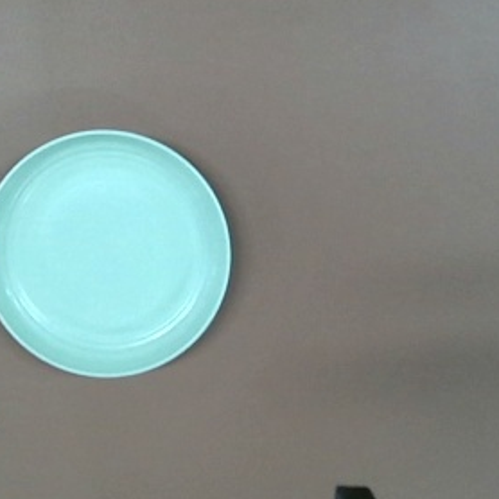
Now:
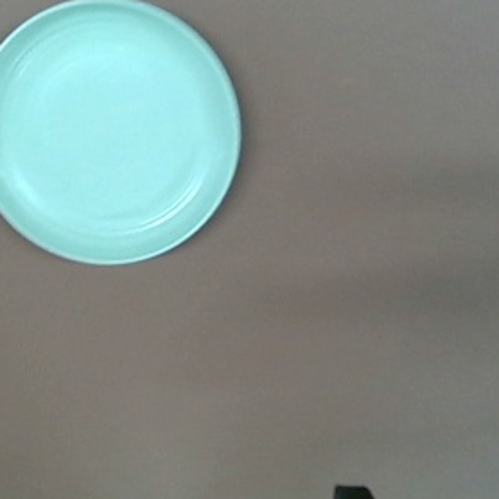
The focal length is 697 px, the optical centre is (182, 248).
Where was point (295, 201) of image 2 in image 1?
[288, 310]
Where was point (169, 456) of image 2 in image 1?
out of view
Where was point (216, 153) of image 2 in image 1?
[210, 267]
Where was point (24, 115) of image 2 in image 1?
[29, 238]
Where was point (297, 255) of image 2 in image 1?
[293, 363]
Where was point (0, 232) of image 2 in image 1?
[7, 349]
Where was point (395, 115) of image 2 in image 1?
[379, 226]
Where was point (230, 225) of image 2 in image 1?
[227, 335]
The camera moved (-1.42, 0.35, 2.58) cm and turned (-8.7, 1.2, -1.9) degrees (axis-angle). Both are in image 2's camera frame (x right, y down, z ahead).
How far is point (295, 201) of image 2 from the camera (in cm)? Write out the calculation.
Match in image 1: (288, 310)
Lens distortion: small
Without the rotation = (288, 310) rotated by (8.7, -1.2, 1.9) degrees = (273, 207)
Shift in x = 273 - 295 = -22 px
Pixels from centre = 273 - 182 = 91 px
Depth = (focal length · move right - pixels from centre · move ahead) / shift = (697 · (-1.42) - 91 · 2.58) / (-22) = (-989.74 - 234.78) / (-22) = -1224.52 / (-22) = 55.7 cm
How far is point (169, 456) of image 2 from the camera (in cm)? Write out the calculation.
Match in image 1: out of view, so can't triangulate
Depth ≈ 63.2 cm
